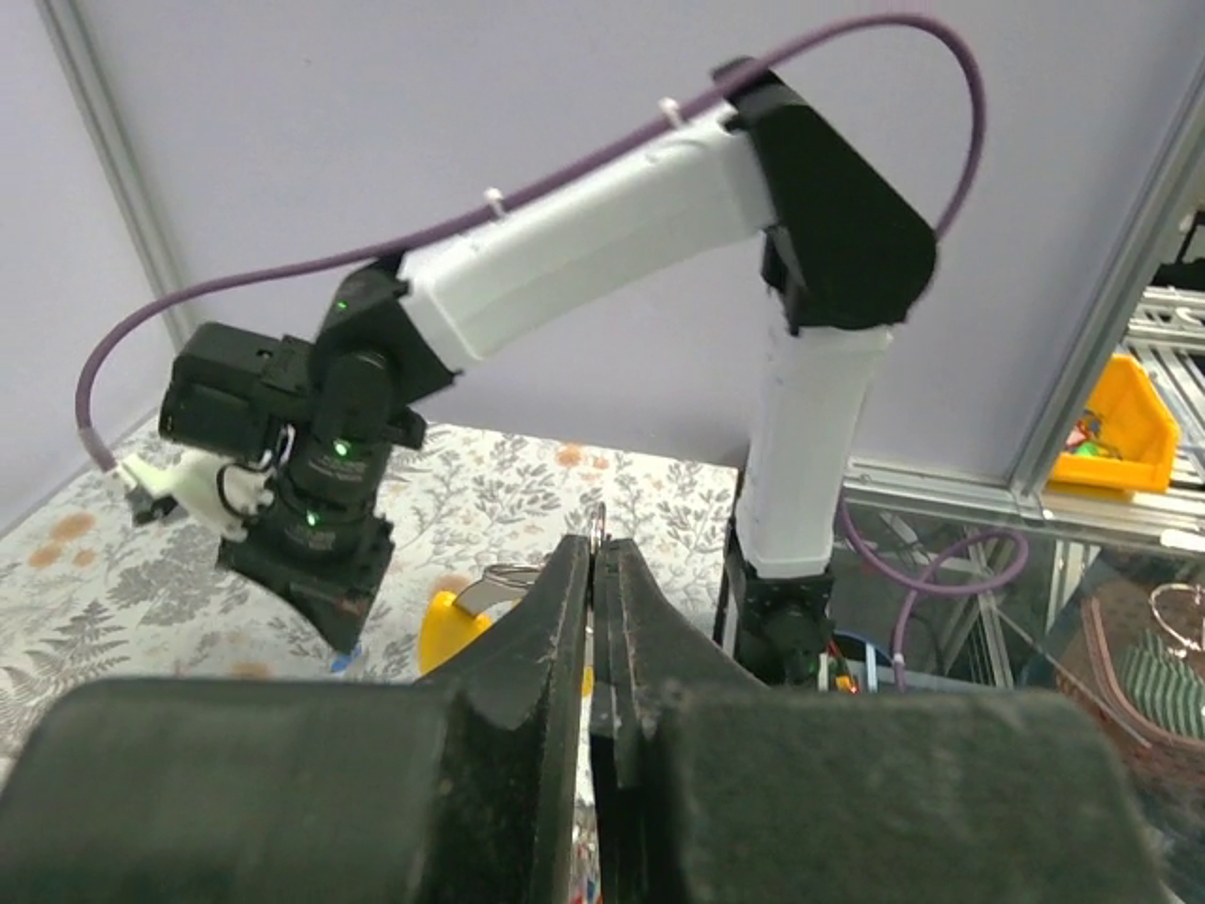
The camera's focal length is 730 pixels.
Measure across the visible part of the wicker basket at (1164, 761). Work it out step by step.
True size ~ 18.8 cm
Edge pixels: (1085, 599), (1168, 805)
Size in the image = sqrt((1168 - 1085)**2 + (805 - 599)**2) = 222 px
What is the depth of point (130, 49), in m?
0.736
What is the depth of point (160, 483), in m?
0.442
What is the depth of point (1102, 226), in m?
0.634
